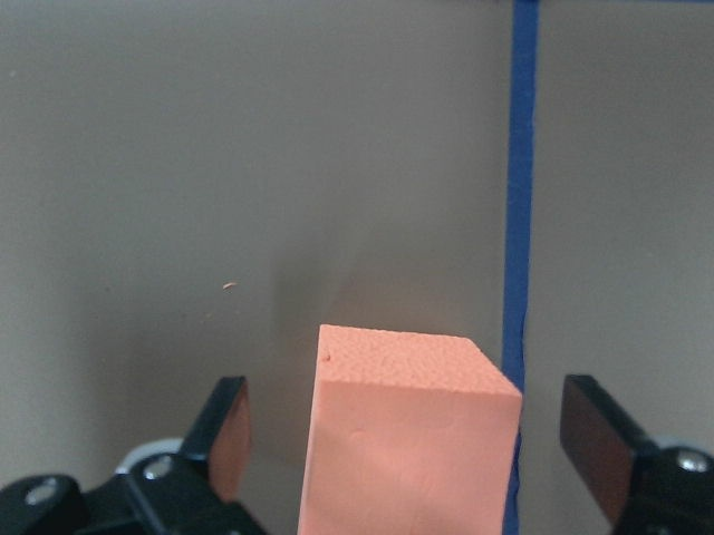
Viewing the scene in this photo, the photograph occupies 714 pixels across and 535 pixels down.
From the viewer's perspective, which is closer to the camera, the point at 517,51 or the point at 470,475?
the point at 470,475

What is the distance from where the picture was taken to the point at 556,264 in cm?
20.6

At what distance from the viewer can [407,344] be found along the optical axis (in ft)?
0.618

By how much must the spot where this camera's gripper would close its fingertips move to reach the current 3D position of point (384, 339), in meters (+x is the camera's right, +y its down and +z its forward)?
(-0.005, -0.012, 0.032)

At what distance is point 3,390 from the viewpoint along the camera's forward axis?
7.72 inches

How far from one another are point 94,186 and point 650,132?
211mm

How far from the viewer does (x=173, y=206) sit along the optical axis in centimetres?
19.2

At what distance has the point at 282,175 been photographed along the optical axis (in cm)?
19.4

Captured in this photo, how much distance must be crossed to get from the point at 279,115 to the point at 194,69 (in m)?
0.034

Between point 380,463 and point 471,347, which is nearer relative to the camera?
point 380,463

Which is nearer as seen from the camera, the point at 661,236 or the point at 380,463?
the point at 380,463

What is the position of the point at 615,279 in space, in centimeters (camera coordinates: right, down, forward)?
(10.0, 0.5, 20.9)

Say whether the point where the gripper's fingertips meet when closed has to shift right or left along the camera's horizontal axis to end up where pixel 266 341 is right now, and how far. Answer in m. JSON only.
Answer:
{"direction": "left", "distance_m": 0.050}

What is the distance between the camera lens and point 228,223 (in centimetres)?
19.5

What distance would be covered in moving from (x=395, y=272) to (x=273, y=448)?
0.085 m

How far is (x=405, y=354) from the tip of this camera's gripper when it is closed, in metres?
0.019

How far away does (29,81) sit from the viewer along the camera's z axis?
18.4 cm

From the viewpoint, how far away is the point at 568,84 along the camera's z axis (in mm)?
198

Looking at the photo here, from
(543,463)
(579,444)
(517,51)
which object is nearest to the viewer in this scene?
(579,444)

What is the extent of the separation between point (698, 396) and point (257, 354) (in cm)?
18.4

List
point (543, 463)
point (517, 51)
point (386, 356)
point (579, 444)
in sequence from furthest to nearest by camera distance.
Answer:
point (543, 463)
point (517, 51)
point (386, 356)
point (579, 444)

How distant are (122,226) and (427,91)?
0.124 meters

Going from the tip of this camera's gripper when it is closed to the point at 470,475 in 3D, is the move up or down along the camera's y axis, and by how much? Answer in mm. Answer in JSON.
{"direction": "down", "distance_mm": 22}

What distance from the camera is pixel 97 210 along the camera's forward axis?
0.191 metres

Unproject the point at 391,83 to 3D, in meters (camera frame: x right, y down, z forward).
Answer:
(0.009, -0.068, 0.193)

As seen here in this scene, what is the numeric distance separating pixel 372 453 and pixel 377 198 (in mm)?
93

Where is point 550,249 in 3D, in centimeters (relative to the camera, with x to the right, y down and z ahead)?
(7.2, -0.7, 20.5)
